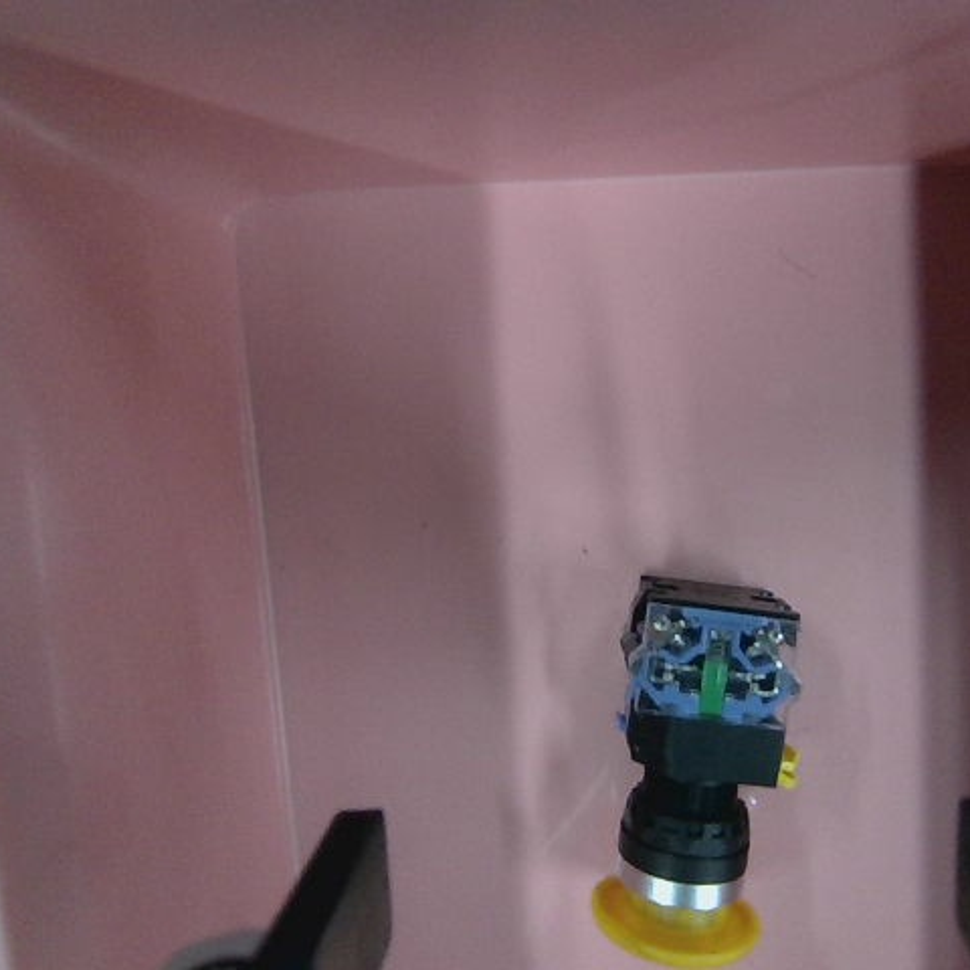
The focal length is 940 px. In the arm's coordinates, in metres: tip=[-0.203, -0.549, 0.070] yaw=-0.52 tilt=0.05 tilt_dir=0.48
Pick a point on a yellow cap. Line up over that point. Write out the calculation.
Yellow cap: pixel (680, 938)
Spot straight below the gripper: (647, 745)
Gap right in the image ≈ 0.007 m
Gap up in the image ≈ -0.042 m
Image right, in the arm's axes = (cos(yaw), sin(yaw)) = (cos(-0.52), sin(-0.52)) = (0.868, -0.497)
Image up, in the arm's axes = (-sin(yaw), cos(yaw)) = (0.497, 0.868)
Move = gap right * image right + gap up * image up = 0.007 * (0.868, -0.497) + (-0.042) * (0.497, 0.868) = (-0.015, -0.040) m
Goal = tip + move = (-0.203, -0.549) + (-0.015, -0.040) = (-0.218, -0.589) m
Distance to move = sqrt((-0.015)^2 + (-0.040)^2) = 0.043 m
Lined up before moving (within 0.02 m)? 0.043 >= 0.02, so no
